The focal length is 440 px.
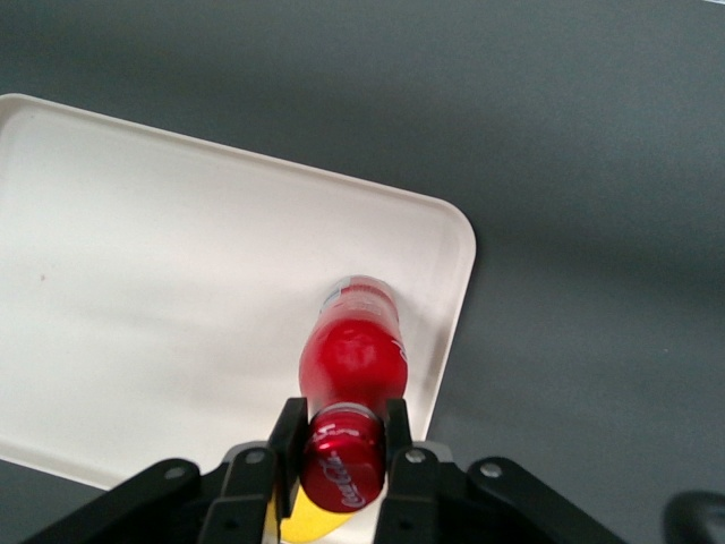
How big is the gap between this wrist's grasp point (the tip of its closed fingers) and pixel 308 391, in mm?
29

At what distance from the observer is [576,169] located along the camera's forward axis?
0.31m

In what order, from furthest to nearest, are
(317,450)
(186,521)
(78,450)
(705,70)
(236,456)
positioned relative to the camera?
(78,450)
(705,70)
(317,450)
(236,456)
(186,521)

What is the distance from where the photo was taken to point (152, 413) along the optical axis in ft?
1.07

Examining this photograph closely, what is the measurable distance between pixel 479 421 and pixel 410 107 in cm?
23.1

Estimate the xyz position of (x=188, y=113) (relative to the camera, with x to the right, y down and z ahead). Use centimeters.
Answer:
(-13.2, -11.7, 31.9)

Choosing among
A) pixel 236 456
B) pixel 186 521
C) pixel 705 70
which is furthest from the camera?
pixel 705 70

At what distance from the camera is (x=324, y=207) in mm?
315

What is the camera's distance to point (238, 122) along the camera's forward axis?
1.041 ft

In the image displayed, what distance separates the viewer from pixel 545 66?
306mm

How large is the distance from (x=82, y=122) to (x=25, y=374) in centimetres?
19.6

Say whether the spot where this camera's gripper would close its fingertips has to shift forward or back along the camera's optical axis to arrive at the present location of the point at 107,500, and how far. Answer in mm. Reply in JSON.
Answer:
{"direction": "back", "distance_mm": 60}

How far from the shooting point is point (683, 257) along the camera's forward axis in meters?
0.30

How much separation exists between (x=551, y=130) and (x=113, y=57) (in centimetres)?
32.4

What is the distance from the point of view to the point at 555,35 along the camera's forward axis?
0.30 metres

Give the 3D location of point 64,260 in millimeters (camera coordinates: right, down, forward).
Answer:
(-229, -9, 327)

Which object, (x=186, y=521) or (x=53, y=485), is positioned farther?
(x=53, y=485)

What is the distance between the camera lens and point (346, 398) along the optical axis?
16.4 cm

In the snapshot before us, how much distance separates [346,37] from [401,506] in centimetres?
31.4

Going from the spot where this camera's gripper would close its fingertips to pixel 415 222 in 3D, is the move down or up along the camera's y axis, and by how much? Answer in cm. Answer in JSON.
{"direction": "up", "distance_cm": 8.9}

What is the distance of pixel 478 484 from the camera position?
0.10 m

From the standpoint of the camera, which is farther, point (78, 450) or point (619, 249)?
point (78, 450)

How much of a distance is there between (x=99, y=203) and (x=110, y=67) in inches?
3.99

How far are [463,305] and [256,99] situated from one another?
0.695ft

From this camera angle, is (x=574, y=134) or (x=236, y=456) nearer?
(x=236, y=456)

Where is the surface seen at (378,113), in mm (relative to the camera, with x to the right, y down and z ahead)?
(8, -114, 312)

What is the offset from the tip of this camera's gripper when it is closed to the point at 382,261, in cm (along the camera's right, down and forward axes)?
(2.0, -6.1, 15.9)
